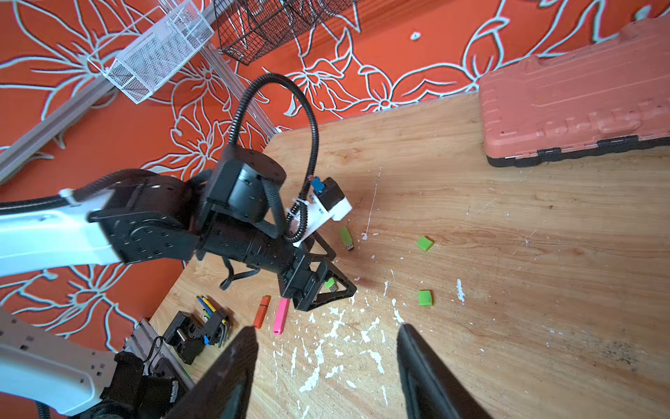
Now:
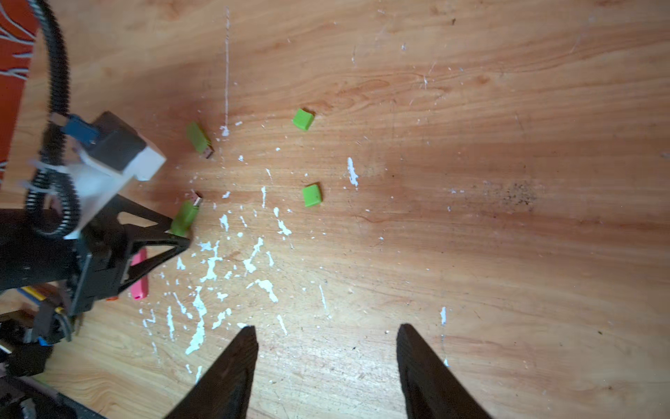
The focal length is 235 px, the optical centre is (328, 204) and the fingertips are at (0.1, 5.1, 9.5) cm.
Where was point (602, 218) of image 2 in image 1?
out of view
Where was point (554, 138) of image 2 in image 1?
[654, 314]
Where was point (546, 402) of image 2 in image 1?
out of view
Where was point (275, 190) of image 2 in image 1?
[395, 286]
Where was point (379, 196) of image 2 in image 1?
[482, 315]
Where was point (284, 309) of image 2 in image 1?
[388, 382]
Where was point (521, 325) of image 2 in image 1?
out of view
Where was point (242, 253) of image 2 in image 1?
[361, 325]
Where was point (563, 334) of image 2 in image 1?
out of view
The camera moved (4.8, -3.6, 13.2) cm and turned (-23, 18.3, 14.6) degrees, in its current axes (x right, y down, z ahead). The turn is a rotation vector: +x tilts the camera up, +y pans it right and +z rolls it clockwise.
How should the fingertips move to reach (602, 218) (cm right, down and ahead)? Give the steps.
Same point in image 1: out of view, so can't triangulate
Depth by eye ≈ 16.6 cm
Right of the camera ≈ 19.5 cm
Down from the camera ≈ 0.9 cm
From the fingertips = (right, down, depth) − fingertips = (19.5, 0.9, 16.6) − (0.1, 5.1, 9.5) = (19.4, -4.2, 7.1) cm
Is that point where the fingertips would close? no
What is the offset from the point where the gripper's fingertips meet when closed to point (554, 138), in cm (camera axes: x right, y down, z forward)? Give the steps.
Same point in image 1: (654, 314)
Lens distortion: small
With the camera's turn undone = (654, 314) rotated by (23, -18.3, -14.6) degrees = (495, 147)
Shift in x = 495 − 554 = -59 px
Pixels from centre = 495 − 328 = 167 px
Depth = (focal length × move right − pixels from centre × move ahead) / shift = (235 × 4.8 − 167 × 13.2) / (-59) = (1128 − 2204.4) / (-59) = -1076.4 / (-59) = 18.2 cm
Right of the camera ≈ 17.6 cm
Down from the camera ≈ -4.8 cm
From the fingertips = (right, down, depth) − fingertips = (17.6, -4.8, 18.2) − (0.1, 5.1, 9.5) = (17.5, -9.9, 8.7) cm
Is that point where the fingertips would close? no
